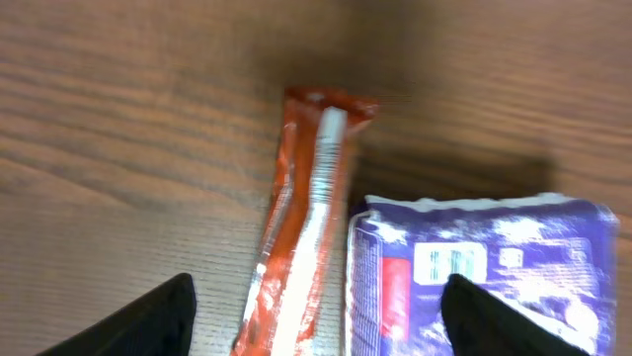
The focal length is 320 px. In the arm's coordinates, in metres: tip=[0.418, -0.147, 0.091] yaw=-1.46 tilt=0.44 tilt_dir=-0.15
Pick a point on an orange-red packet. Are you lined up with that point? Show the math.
Orange-red packet: at (300, 227)
Where the gripper would land: (299, 237)
Offset right in the image ≈ 0.001 m
Offset up in the image ≈ 0.005 m
Image right, in the arm's axes = (cos(yaw), sin(yaw)) = (cos(-1.46), sin(-1.46)) = (0.111, -0.994)
Image up, in the arm's axes = (-sin(yaw), cos(yaw)) = (0.994, 0.111)
Move = offset right · image right + offset up · image up = 0.001 · (0.111, -0.994) + 0.005 · (0.994, 0.111) = (0.005, 0.000) m
Target = tip + move = (0.418, -0.147) + (0.005, 0.000) = (0.423, -0.147) m
Length of the move = √(0.005² + 0.000²) = 0.005 m
Lined up (within 0.02 m)? 0.005 < 0.02, so yes
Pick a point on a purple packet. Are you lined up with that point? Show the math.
Purple packet: at (474, 267)
Where the gripper would land: (299, 237)
Offset right in the image ≈ 0.081 m
Offset up in the image ≈ -0.009 m
Image right, in the arm's axes = (cos(yaw), sin(yaw)) = (cos(-1.46), sin(-1.46)) = (0.111, -0.994)
Image up, in the arm's axes = (-sin(yaw), cos(yaw)) = (0.994, 0.111)
Move = offset right · image right + offset up · image up = 0.081 · (0.111, -0.994) + (-0.009) · (0.994, 0.111) = (0.000, -0.082) m
Target = tip + move = (0.418, -0.147) + (0.000, -0.082) = (0.418, -0.229) m
Length of the move = √(0.000² + (-0.082)²) = 0.082 m
Lined up (within 0.02 m)? 0.082 ≥ 0.02, so no
